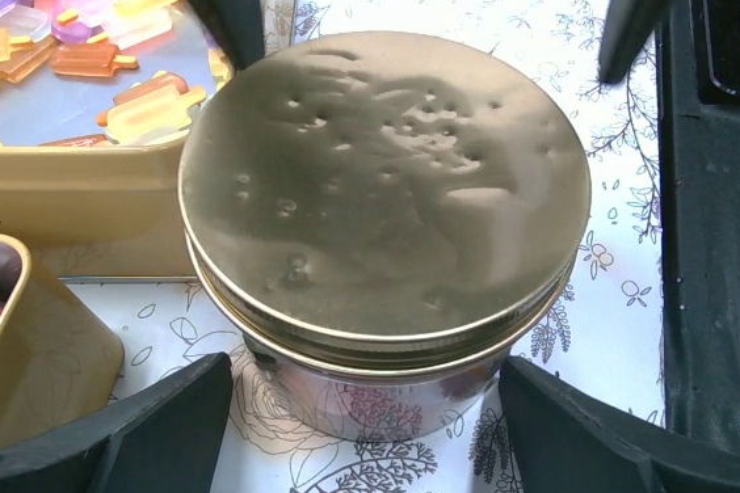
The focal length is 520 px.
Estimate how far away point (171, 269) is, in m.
0.164
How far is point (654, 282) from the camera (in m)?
0.169
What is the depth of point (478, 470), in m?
0.141
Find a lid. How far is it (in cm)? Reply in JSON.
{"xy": [385, 186], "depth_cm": 9.7}
